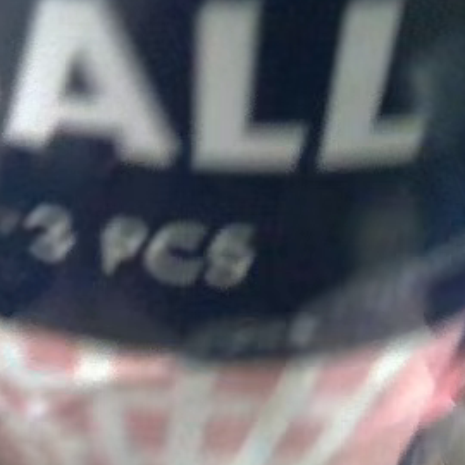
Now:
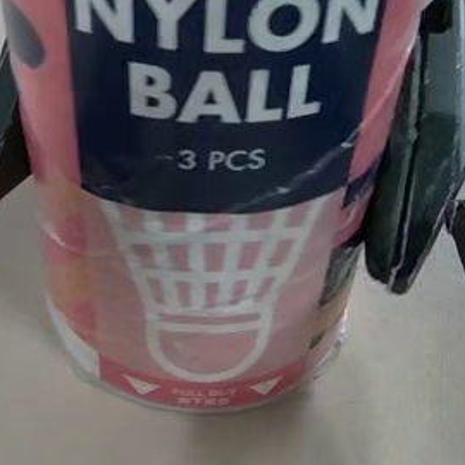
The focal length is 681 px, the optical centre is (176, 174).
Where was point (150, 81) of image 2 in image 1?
moved
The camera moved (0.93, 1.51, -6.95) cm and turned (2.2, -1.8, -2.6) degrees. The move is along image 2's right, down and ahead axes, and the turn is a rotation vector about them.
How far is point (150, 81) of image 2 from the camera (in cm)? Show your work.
In image 1: it moved, so can't triangulate
Depth ≈ 7.8 cm
